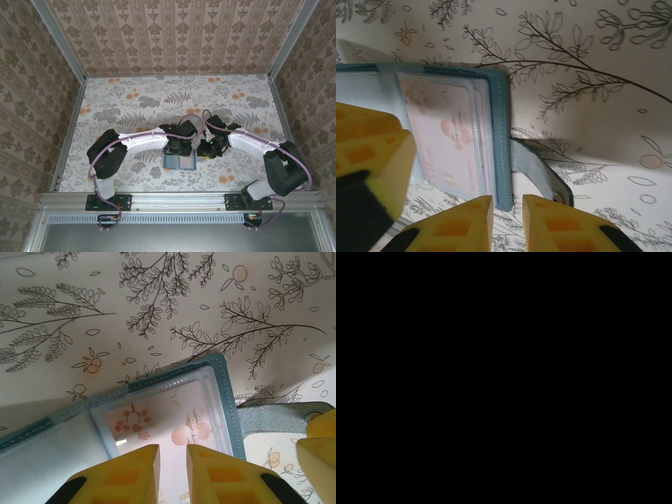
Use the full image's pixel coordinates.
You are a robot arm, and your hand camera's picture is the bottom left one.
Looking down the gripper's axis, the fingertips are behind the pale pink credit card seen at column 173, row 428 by 0.9 inches.
